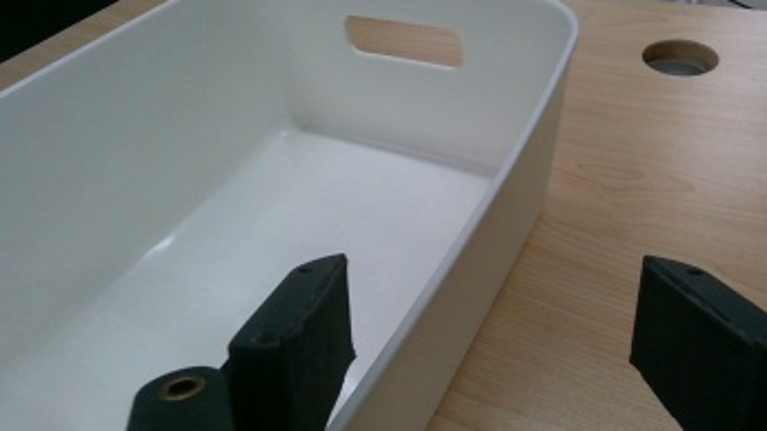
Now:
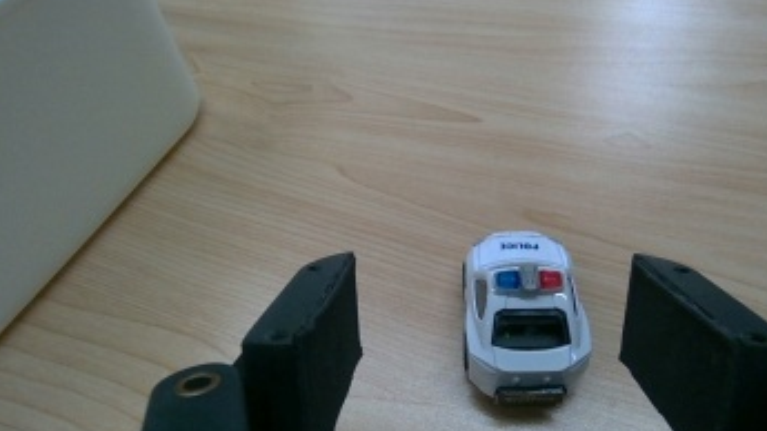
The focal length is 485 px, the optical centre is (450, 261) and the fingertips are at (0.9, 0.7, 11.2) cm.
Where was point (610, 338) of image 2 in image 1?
out of view
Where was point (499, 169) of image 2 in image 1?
out of view
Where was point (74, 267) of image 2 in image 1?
[473, 358]
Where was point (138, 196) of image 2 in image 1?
[511, 283]
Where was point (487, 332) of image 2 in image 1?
out of view
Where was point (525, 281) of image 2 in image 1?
out of view
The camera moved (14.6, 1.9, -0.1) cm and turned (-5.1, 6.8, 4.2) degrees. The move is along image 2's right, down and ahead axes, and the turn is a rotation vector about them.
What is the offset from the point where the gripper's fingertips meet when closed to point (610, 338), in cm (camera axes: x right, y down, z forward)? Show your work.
In image 1: out of view, so can't triangulate
Estimated depth: about 17.8 cm
Right of the camera = (x - centre x) * depth / focal length = (610 - 450) * 17.8 / 485 = 5.9 cm
Down from the camera = (y - centre y) * depth / focal length = (338 - 261) * 17.8 / 485 = 2.8 cm
Offset = (right, down, depth) - fingertips = (5.9, 2.8, 17.8) - (0.9, 0.7, 11.2) = (5.0, 2.1, 6.6) cm
Would closing now pinch that exact spot? no
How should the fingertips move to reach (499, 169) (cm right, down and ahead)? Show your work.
In image 1: out of view, so can't triangulate
Estimated depth: about 22.7 cm
Right of the camera = (x - centre x) * depth / focal length = (499 - 450) * 22.7 / 485 = 2.3 cm
Down from the camera = (y - centre y) * depth / focal length = (169 - 261) * 22.7 / 485 = -4.3 cm
Offset = (right, down, depth) - fingertips = (2.3, -4.3, 22.7) - (0.9, 0.7, 11.2) = (1.4, -5.0, 11.5) cm
Would closing now pinch that exact spot? no
